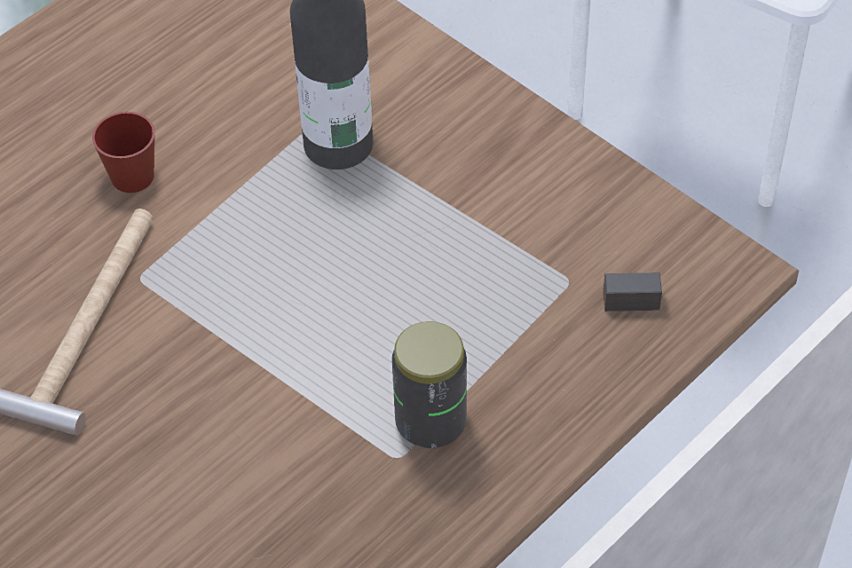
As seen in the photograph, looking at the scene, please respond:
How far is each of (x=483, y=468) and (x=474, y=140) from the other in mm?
483

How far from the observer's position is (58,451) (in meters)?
2.089

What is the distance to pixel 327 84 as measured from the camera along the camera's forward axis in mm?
2214

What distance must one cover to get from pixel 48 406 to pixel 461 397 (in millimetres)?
465

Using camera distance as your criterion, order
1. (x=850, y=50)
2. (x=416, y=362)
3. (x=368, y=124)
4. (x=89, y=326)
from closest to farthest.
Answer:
(x=416, y=362) < (x=89, y=326) < (x=368, y=124) < (x=850, y=50)

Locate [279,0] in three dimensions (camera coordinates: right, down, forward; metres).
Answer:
(-0.197, -0.381, 2.520)

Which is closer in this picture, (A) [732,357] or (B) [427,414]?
(B) [427,414]

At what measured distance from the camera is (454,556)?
78.73 inches

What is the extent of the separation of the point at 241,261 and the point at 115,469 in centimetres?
31.5

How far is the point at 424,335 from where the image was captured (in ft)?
6.578

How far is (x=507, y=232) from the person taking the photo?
2.270m

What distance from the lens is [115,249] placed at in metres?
2.232

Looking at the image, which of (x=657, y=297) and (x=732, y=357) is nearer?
(x=657, y=297)

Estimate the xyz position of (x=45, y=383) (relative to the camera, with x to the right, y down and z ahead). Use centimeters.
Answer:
(-42.9, 11.3, 211.4)

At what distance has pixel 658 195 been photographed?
230.1 centimetres

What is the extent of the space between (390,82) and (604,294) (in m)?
0.441

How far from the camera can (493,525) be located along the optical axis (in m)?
2.022
